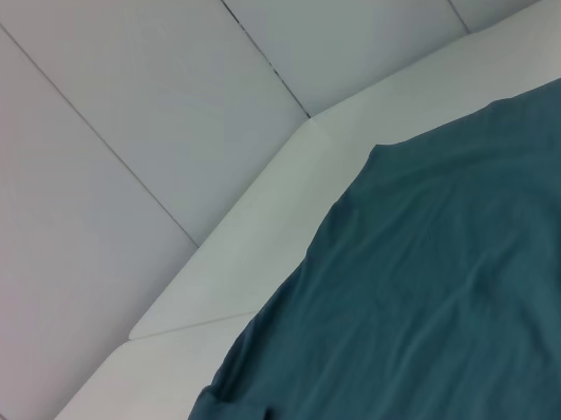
> What distance is pixel <214, 305> from the camera at? (in centimeters) Round it. Don't use digits.
Eighty-one centimetres
> How far is pixel <316, 265> from where the picture was taken? (in centimeters) Round it. Don't use digits.
Sixty-eight centimetres
> what is the distance from camera to pixel <244, 38> minus the distance to pixel <131, 113>
(in centimeters) Round it. Don't use digits.
Eighteen centimetres
> farther from camera: pixel <145, 21> than pixel <357, 385>? Write 1 for yes and 0 for no.
1
